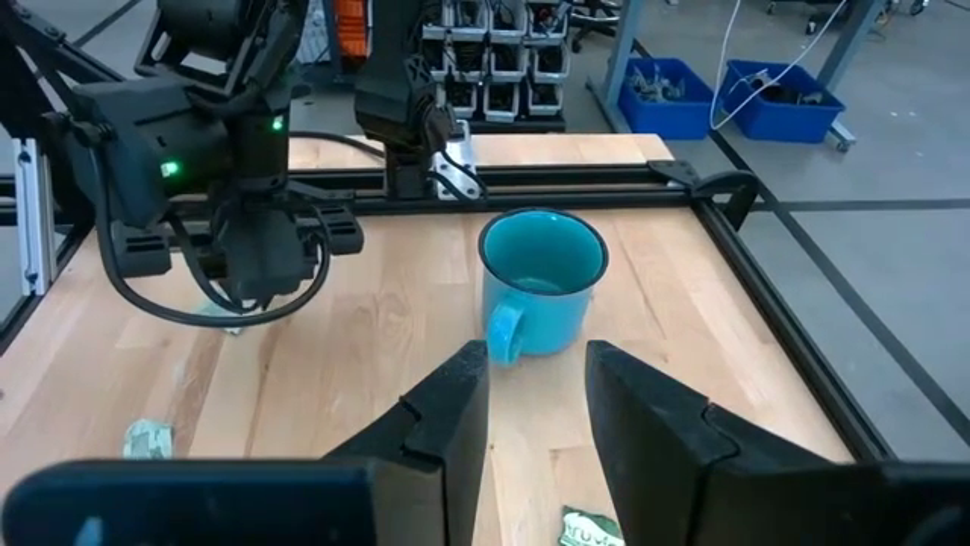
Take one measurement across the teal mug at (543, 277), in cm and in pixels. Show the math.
Actual size ≈ 13.3 cm
Edge pixels: (541, 210), (547, 354)
Apparent size = √((547 - 541)² + (354 - 210)²) = 144 px
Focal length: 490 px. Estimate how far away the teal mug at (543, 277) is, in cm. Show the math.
Depth = focal length · actual size / apparent size = 490 · 13.3 / 144 = 45.3 cm
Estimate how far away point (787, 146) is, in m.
2.596
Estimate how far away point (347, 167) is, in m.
0.649
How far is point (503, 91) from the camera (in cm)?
240.6
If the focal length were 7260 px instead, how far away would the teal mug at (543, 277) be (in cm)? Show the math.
Depth = focal length · actual size / apparent size = 7260 · 13.3 / 144 = 670.5 cm
